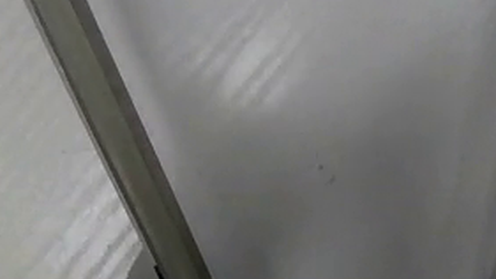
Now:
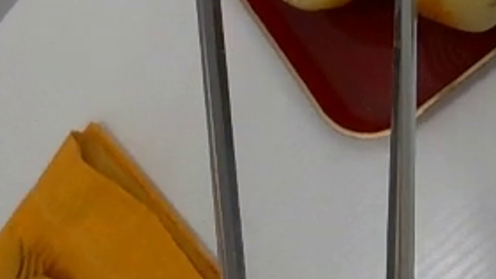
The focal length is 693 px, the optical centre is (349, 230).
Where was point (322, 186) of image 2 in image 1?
out of view
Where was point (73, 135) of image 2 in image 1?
out of view
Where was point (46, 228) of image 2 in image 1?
out of view
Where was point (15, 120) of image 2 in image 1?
out of view
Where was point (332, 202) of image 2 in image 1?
out of view
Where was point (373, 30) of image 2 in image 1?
out of view
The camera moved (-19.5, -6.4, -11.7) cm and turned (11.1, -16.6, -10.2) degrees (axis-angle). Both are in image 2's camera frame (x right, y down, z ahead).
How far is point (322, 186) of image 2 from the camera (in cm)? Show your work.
Match in image 1: out of view, so can't triangulate
Estimated depth ≈ 33.5 cm
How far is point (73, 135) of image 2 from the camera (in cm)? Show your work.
Match in image 1: out of view, so can't triangulate
Estimated depth ≈ 36.4 cm
